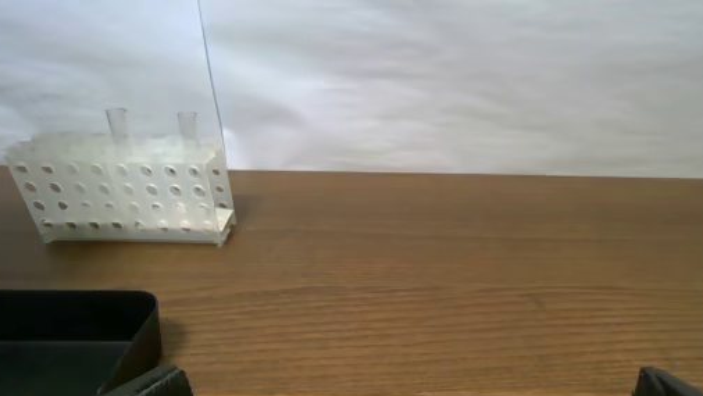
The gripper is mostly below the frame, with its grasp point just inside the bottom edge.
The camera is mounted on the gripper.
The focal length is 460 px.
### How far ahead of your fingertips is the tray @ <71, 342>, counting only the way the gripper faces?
0.187 m.

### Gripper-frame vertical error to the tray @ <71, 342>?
Down: 0.143 m.

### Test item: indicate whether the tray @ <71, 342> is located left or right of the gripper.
Left.

